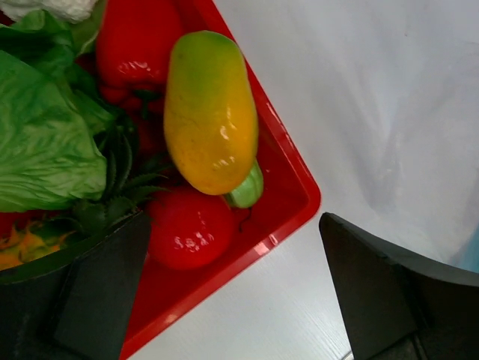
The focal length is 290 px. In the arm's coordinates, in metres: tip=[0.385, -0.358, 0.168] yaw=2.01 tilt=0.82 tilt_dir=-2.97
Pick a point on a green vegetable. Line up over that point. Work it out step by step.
Green vegetable: at (248, 193)
Going straight down, the gripper lands at: (208, 198)
Gap right in the image ≈ 0.040 m
Gap up in the image ≈ 0.001 m
Image right, in the arm's axes = (cos(yaw), sin(yaw)) = (cos(2.01), sin(2.01)) = (-0.425, 0.905)
Image up, in the arm's axes = (-sin(yaw), cos(yaw)) = (-0.905, -0.425)
Move = gap right × image right + gap up × image up = 0.040 × (-0.425, 0.905) + 0.001 × (-0.905, -0.425) = (-0.018, 0.036) m
Target = tip + move = (0.385, -0.358) + (-0.018, 0.036) = (0.367, -0.322) m
Length of the move = √((-0.018)² + 0.036²) = 0.040 m
Lined up before moving (within 0.02 m)? 0.040 ≥ 0.02, so no
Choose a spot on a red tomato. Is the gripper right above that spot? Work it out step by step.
Red tomato: at (193, 221)
Going straight down, the gripper lands at: (208, 198)
Gap right in the image ≈ -0.013 m
Gap up in the image ≈ -0.016 m
Image right, in the arm's axes = (cos(yaw), sin(yaw)) = (cos(2.01), sin(2.01)) = (-0.425, 0.905)
Image up, in the arm's axes = (-sin(yaw), cos(yaw)) = (-0.905, -0.425)
Move = gap right × image right + gap up × image up = -0.013 × (-0.425, 0.905) + (-0.016) × (-0.905, -0.425) = (0.020, -0.005) m
Target = tip + move = (0.385, -0.358) + (0.020, -0.005) = (0.405, -0.363) m
Length of the move = √(0.020² + (-0.005)²) = 0.021 m
Lined up (within 0.02 m)? 0.021 ≥ 0.02, so no
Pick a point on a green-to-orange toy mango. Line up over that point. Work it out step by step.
Green-to-orange toy mango: at (210, 121)
Going straight down, the gripper lands at: (208, 198)
Gap right in the image ≈ -0.007 m
Gap up in the image ≈ 0.054 m
Image right, in the arm's axes = (cos(yaw), sin(yaw)) = (cos(2.01), sin(2.01)) = (-0.425, 0.905)
Image up, in the arm's axes = (-sin(yaw), cos(yaw)) = (-0.905, -0.425)
Move = gap right × image right + gap up × image up = -0.007 × (-0.425, 0.905) + 0.054 × (-0.905, -0.425) = (-0.046, -0.029) m
Target = tip + move = (0.385, -0.358) + (-0.046, -0.029) = (0.339, -0.387) m
Length of the move = √((-0.046)² + (-0.029)²) = 0.054 m
Lined up before moving (within 0.02 m)? 0.054 ≥ 0.02, so no
